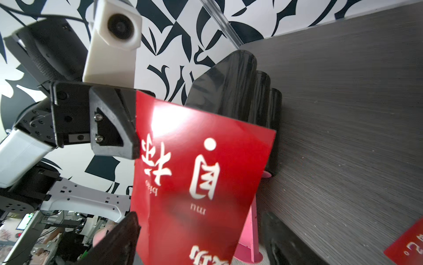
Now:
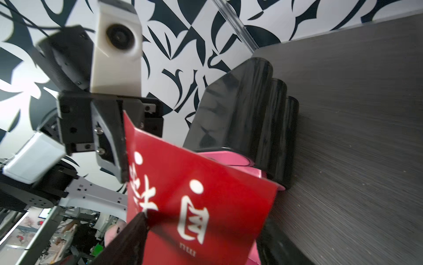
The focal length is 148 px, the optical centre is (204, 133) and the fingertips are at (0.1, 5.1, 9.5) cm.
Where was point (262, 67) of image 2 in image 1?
[246, 59]
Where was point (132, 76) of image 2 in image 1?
[129, 66]
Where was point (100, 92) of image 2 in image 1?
[93, 82]
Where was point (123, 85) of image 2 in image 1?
[119, 75]
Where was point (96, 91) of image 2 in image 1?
[90, 81]
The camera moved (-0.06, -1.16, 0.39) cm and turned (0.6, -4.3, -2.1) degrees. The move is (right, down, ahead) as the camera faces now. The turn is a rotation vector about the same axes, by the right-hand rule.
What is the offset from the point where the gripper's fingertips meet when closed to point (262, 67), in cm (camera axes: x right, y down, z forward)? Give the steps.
Same point in image 1: (246, 59)
Lens distortion: small
With the camera's turn undone = (246, 59) rotated by (-0.6, 4.3, 2.1) degrees = (261, 61)
Disparity in y = 61 - 67 = -6 px, too small to triangulate
Depth by eye ~ 27.3 cm
Right of the camera ~ 10.6 cm
Down from the camera ~ -11.4 cm
Offset = (right, down, depth) - fingertips = (10.6, -11.4, 27.3) - (0.1, 5.1, 9.5) = (10.5, -16.5, 17.8) cm
Would the fingertips close on that exact spot? no
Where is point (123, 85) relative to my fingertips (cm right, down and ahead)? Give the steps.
Same point in image 1: (119, 75)
Lens distortion: small, but non-square pixels can throw off triangulation
Depth by eye ~ 16.3 cm
Right of the camera ~ -8.9 cm
Down from the camera ~ -4.9 cm
Offset = (right, down, depth) - fingertips = (-8.9, -4.9, 16.3) - (0.1, 5.1, 9.5) = (-9.0, -10.0, 6.8) cm
Would the fingertips close on that exact spot? no
